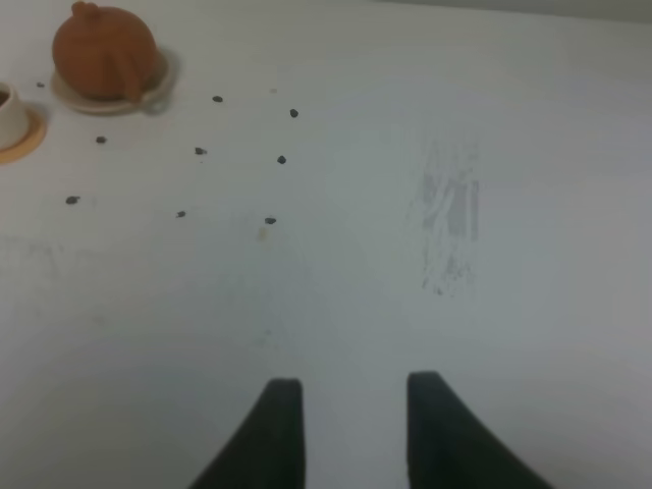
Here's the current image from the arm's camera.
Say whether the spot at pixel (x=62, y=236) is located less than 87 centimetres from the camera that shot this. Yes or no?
Yes
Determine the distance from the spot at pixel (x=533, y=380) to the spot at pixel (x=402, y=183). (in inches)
Approximately 7.1 inches
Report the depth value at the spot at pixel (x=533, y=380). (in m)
Approximately 0.385 metres
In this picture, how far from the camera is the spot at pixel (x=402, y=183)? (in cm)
Approximately 48.7 centimetres
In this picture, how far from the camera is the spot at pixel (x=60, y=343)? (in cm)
Approximately 39.2 centimetres
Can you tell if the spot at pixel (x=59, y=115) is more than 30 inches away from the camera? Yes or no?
No
